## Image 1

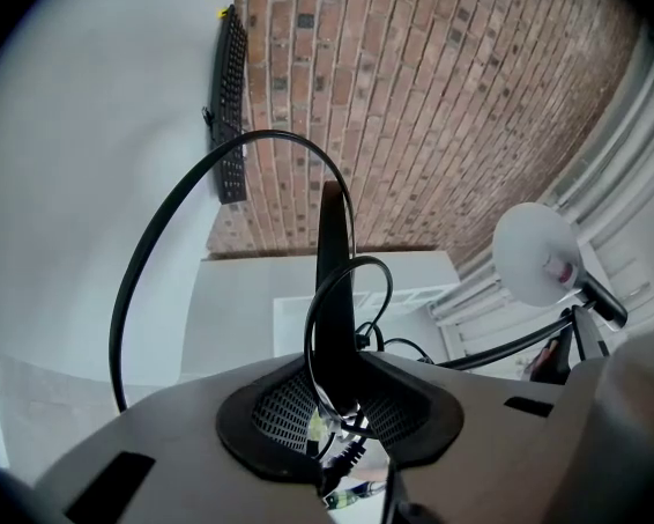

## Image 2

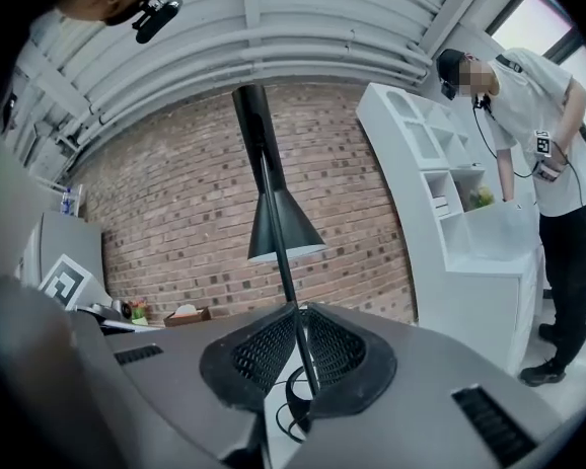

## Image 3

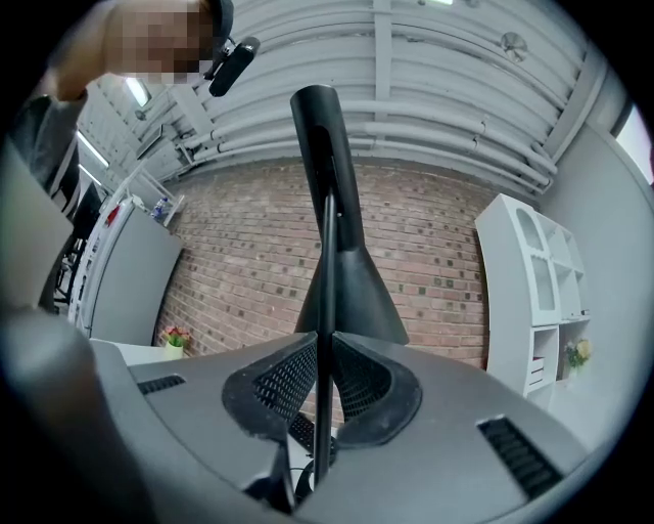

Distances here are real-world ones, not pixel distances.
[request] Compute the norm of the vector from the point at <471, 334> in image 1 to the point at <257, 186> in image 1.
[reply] approximately 267.3cm
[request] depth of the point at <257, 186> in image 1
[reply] approximately 63.2cm
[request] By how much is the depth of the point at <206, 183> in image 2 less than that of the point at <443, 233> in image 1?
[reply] 19.6cm
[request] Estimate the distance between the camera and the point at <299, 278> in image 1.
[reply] approximately 88.8cm
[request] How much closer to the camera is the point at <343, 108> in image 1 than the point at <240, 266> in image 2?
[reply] 35.8cm
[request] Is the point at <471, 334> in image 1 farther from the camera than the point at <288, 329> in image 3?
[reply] yes
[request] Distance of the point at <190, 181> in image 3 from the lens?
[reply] approximately 156.1cm
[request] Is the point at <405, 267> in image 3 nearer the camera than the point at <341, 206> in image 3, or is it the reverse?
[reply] the point at <341, 206> in image 3
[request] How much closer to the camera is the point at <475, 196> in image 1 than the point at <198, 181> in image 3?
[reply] 74.6cm
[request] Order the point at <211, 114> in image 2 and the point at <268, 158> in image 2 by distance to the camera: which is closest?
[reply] the point at <268, 158> in image 2
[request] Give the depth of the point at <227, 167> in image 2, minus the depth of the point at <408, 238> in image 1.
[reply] -19.5cm
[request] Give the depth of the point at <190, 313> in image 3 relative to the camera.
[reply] approximately 80.9cm
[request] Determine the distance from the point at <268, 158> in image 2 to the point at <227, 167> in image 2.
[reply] approximately 80.3cm
